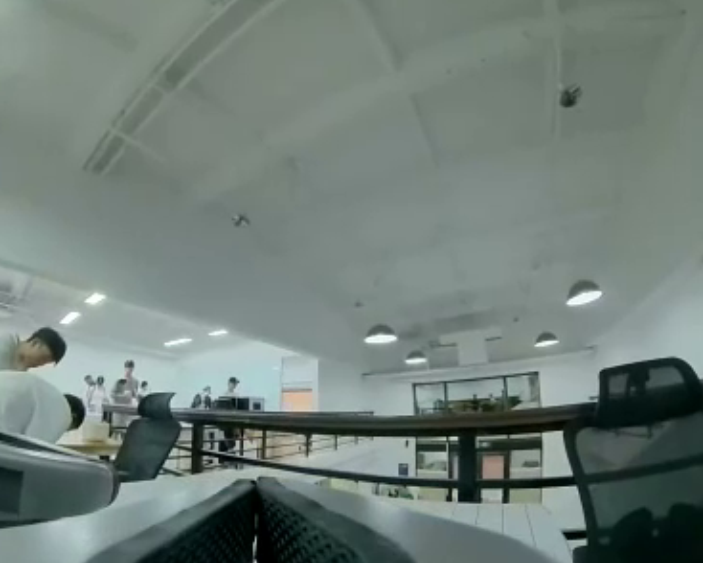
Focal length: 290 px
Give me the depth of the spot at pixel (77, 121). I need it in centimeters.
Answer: 176.4 cm.
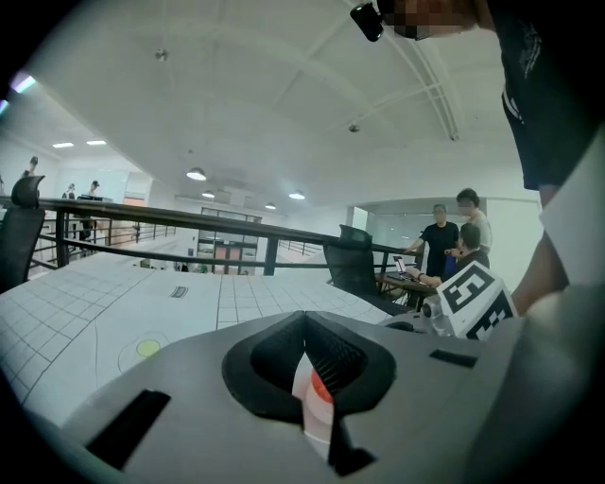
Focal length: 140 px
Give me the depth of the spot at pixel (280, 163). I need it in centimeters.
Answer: 456.5 cm.
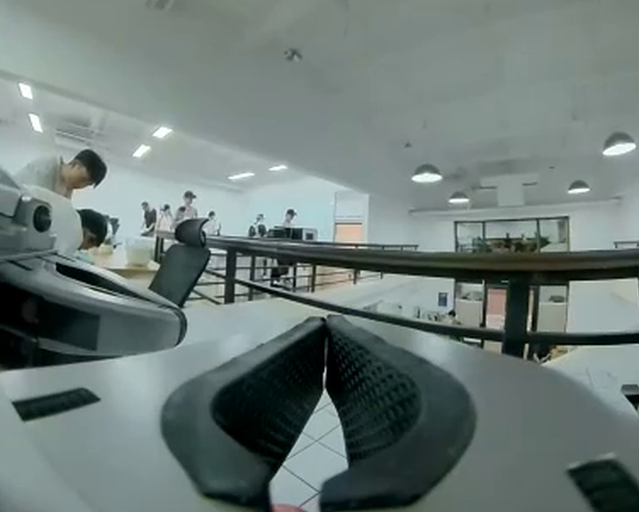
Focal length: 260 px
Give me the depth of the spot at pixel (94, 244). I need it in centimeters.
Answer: 92.5 cm.
